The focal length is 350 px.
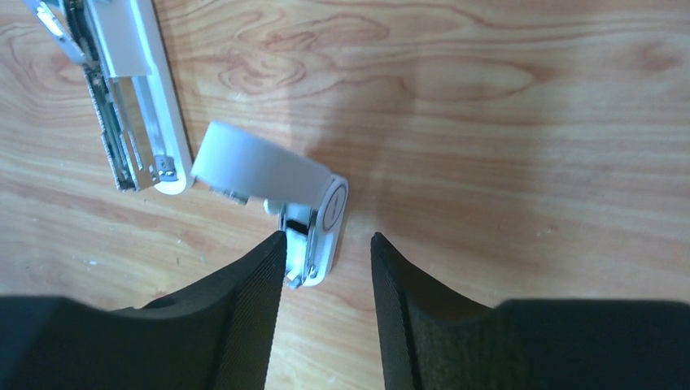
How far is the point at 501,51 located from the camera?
0.114 m

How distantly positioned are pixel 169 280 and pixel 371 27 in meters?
0.212

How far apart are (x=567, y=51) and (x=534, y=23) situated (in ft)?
0.044

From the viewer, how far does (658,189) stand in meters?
0.109

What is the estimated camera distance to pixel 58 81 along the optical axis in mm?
214

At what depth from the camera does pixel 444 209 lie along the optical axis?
141 millimetres

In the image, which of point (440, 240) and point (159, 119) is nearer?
point (440, 240)

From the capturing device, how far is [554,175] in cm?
12.0

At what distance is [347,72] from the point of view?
13.7cm

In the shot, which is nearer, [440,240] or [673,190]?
[673,190]

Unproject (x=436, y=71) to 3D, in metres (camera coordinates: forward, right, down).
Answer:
(0.124, 0.034, -0.043)

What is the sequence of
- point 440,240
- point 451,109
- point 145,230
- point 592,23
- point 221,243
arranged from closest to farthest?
point 592,23 < point 451,109 < point 440,240 < point 221,243 < point 145,230

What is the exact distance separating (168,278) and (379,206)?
0.172 meters

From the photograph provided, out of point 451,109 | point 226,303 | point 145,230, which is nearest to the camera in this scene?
point 226,303

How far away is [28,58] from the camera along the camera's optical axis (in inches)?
8.60

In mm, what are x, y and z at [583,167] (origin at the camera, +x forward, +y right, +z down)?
(116, 80, -8)

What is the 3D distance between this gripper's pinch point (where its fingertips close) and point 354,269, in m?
0.031

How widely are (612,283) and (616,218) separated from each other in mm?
26

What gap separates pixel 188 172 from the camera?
186 millimetres

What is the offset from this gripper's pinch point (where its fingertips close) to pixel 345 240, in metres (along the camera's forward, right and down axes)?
(0.018, 0.008, 0.003)

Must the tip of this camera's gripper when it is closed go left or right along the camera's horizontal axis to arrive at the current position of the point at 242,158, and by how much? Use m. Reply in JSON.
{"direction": "left", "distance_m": 0.020}

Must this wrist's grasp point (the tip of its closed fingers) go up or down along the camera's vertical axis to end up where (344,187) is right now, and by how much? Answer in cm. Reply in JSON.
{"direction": "up", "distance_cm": 2.2}

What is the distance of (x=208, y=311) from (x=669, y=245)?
0.462 ft

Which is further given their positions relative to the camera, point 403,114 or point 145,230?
point 145,230

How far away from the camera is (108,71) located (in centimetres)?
15.2

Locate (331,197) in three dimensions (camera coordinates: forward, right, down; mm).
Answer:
(142, -4, 2)

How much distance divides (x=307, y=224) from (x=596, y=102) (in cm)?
10.9
